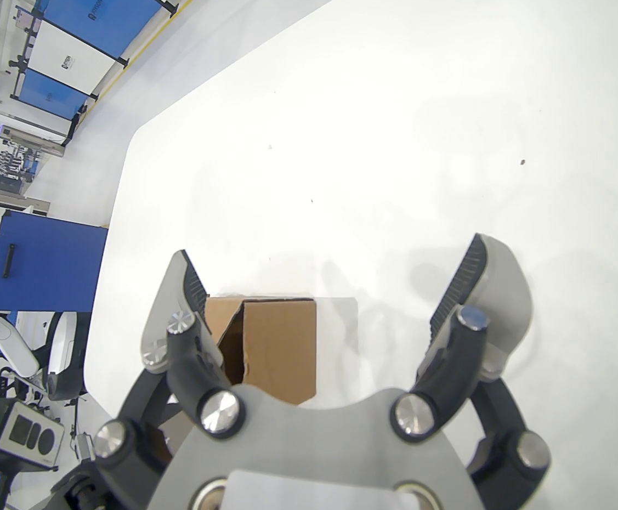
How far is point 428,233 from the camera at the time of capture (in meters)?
0.197

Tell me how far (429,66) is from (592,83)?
0.381 ft

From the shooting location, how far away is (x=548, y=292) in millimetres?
151

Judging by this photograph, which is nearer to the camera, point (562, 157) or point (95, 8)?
point (562, 157)

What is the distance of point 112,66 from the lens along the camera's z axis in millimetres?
3691

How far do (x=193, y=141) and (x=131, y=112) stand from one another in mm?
3552

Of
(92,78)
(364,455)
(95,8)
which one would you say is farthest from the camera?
(92,78)

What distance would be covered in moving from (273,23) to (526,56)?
2038 mm

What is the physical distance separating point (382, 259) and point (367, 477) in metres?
0.175

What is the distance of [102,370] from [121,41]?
4.861m

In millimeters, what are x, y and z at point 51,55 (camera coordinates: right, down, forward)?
(-3764, -2882, 3359)

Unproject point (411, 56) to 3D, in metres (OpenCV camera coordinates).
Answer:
(0.097, -0.182, 0.226)

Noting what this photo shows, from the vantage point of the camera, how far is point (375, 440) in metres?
0.056

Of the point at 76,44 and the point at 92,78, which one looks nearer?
the point at 76,44

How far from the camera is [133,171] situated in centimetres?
58.4

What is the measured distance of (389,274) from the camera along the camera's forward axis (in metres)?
0.209

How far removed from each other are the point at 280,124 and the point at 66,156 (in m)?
6.587

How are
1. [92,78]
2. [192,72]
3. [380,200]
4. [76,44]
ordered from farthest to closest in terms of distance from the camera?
[92,78] > [76,44] > [192,72] > [380,200]

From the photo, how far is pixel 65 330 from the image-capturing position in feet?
5.248

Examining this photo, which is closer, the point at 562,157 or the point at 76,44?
the point at 562,157

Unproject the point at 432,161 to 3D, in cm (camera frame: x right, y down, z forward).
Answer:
(10.0, -7.3, 20.2)

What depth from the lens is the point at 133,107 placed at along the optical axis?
9.846 ft

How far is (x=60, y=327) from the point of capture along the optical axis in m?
1.669
